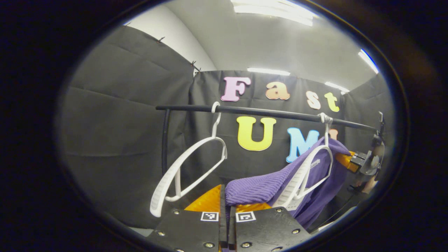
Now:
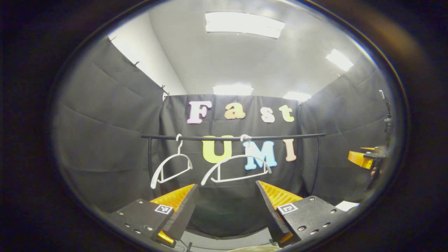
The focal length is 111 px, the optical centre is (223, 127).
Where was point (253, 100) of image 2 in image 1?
[298, 82]
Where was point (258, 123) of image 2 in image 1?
[304, 108]
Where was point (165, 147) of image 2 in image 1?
[193, 127]
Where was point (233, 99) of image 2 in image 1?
[275, 79]
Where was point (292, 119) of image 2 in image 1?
[337, 109]
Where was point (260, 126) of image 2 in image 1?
[306, 112]
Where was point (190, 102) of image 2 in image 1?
[225, 78]
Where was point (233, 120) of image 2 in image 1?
[275, 101]
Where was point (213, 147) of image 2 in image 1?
[251, 131]
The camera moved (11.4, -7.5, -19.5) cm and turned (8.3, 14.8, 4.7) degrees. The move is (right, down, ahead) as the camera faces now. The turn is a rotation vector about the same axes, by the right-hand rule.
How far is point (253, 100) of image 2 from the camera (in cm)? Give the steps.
Match in image 1: (298, 82)
Lens distortion: too large to triangulate
Estimated depth ≈ 146.2 cm
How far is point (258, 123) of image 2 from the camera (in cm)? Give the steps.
Match in image 1: (304, 108)
Lens distortion: too large to triangulate
Estimated depth ≈ 129.7 cm
